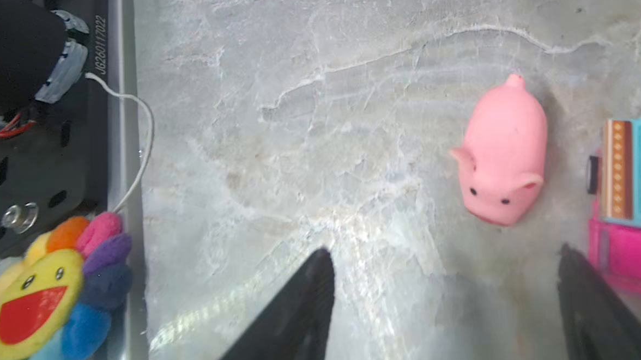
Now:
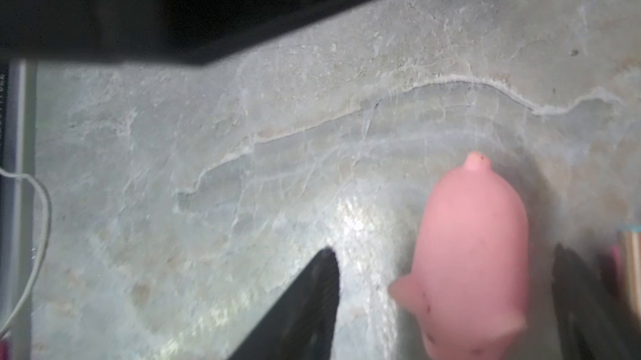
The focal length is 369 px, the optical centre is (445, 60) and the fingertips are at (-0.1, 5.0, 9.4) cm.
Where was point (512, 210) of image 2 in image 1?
[537, 112]
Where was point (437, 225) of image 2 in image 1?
[484, 119]
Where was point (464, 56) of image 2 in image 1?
[493, 11]
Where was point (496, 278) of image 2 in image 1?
[523, 153]
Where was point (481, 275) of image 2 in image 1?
[513, 151]
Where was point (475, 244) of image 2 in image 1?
[511, 131]
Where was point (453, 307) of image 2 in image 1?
[491, 172]
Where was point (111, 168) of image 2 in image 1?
[204, 90]
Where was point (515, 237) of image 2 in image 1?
[538, 128]
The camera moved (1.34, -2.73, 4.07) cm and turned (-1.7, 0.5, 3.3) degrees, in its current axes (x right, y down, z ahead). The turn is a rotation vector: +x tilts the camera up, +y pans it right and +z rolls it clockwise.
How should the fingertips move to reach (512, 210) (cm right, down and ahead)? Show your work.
In image 1: (537, 112)
Lens distortion: small
With the camera's turn undone = (537, 112) rotated by (1.7, -0.5, -3.3) degrees = (536, 96)
Shift in y = 96 - 210 = -114 px
Pixels from centre = 96 - 60 = 36 px
Depth = (focal length * move down - pixels from centre * move ahead) / shift = (369 * (-2.73) - 36 * 4.07) / (-114) = (-1007.37 - 146.52) / (-114) = -1153.89 / (-114) = 10.1 cm
Right of the camera: about 1.9 cm
Down from the camera: about 3.9 cm
Offset = (right, down, depth) - fingertips = (1.9, 3.9, 10.1) - (-0.1, 5.0, 9.4) = (2.0, -1.1, 0.7) cm
If I closed now, would that point be between the fingertips? maybe
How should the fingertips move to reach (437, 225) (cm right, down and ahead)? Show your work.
In image 1: (484, 119)
Lens distortion: small
With the camera's turn undone = (484, 119) rotated by (1.7, -0.5, -3.3) degrees = (484, 106)
Shift in y = 106 - 225 = -119 px
Pixels from centre = 106 - 60 = 46 px
Depth = (focal length * move down - pixels from centre * move ahead) / shift = (369 * (-2.73) - 46 * 4.07) / (-119) = (-1007.37 - 187.22) / (-119) = -1194.59 / (-119) = 10.0 cm
Right of the camera: about -0.2 cm
Down from the camera: about 4.2 cm
Offset = (right, down, depth) - fingertips = (-0.2, 4.2, 10.0) - (-0.1, 5.0, 9.4) = (-0.1, -0.8, 0.6) cm
If I closed now, would that point be between the fingertips? maybe
